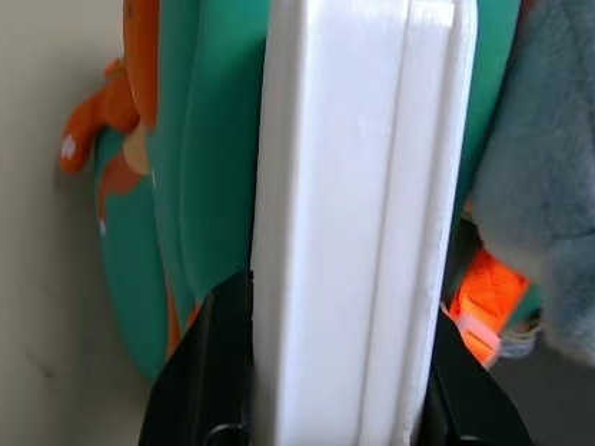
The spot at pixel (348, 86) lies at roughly 8.1 centimeters from the camera.
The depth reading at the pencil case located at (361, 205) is 8.4 centimeters.
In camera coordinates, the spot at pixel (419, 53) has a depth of 8.1 centimeters.
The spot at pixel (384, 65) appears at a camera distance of 8.1 centimeters.
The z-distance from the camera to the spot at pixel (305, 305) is 8.5 centimeters.
